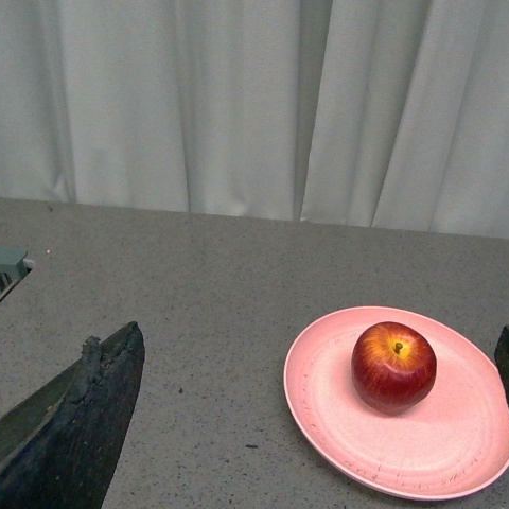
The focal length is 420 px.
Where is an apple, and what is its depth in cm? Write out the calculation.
Location: (395, 363)
Opposite edges: (356, 343), (429, 392)
Span in pixels = sqrt((429 - 356)^2 + (392 - 343)^2) = 88 px
Real span ≈ 7.7 cm
Depth = focal length * real span / span in pixels = 420 * 7.7 / 88 = 36.8 cm
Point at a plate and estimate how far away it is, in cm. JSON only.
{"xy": [449, 448], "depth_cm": 38.6}
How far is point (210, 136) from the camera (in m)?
0.687
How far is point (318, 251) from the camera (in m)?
0.667
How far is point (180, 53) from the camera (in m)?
0.622
